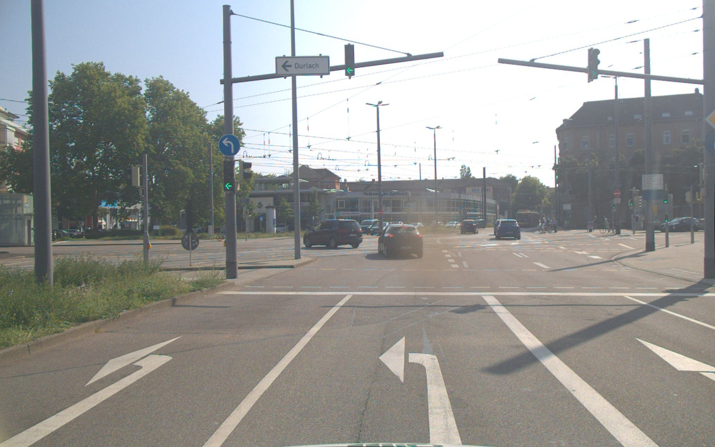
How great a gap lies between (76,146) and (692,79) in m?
67.8

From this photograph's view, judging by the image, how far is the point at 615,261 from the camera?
2457cm

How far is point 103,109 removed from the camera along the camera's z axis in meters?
65.7

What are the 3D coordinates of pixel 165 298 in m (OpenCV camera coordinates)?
(-3.69, 1.39, 11.19)

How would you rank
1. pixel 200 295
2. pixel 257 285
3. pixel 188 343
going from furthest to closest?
pixel 257 285 → pixel 200 295 → pixel 188 343

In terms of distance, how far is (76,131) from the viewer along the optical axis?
6962 centimetres

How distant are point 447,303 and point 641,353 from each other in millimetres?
4807

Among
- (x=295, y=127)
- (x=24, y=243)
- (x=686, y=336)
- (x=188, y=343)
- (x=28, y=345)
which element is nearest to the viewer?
(x=28, y=345)

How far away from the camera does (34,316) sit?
8257mm

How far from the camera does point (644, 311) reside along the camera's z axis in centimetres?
1082

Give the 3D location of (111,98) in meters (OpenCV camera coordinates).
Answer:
(-27.50, -12.69, 65.78)

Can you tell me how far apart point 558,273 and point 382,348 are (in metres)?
12.9

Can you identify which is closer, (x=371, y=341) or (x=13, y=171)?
(x=371, y=341)

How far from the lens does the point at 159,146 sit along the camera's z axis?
243ft

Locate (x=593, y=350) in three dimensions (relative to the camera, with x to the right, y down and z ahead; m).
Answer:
(2.83, 1.53, 7.38)

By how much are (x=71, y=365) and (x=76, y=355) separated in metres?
0.55

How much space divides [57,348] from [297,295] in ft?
19.8

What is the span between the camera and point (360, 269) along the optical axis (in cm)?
2040

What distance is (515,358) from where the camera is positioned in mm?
6980

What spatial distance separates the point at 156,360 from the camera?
21.8ft

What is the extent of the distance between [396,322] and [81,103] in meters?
70.1

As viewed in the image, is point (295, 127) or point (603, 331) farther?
point (295, 127)
